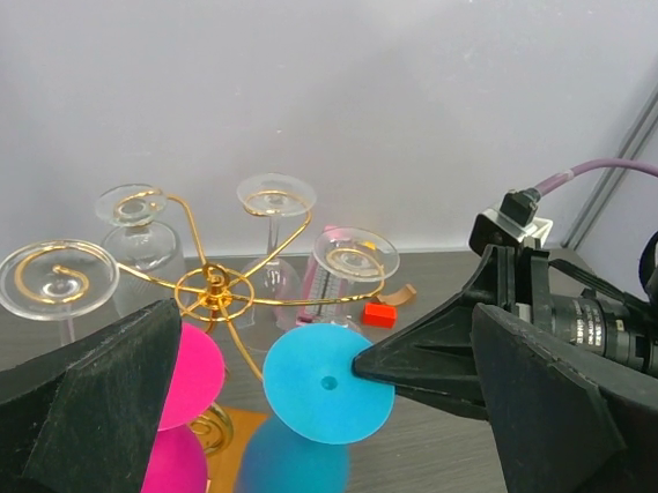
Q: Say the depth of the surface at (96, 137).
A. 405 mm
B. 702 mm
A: B. 702 mm
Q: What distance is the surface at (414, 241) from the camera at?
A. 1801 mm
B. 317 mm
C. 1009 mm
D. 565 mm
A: C. 1009 mm
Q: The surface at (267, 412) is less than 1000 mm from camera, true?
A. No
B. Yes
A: B. Yes
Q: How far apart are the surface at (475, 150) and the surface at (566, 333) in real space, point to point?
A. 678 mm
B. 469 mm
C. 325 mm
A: A. 678 mm
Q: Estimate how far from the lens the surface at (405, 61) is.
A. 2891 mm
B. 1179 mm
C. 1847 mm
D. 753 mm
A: D. 753 mm
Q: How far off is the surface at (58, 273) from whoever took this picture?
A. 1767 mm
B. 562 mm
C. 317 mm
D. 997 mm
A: C. 317 mm
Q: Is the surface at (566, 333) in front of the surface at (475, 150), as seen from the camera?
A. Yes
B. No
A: A. Yes
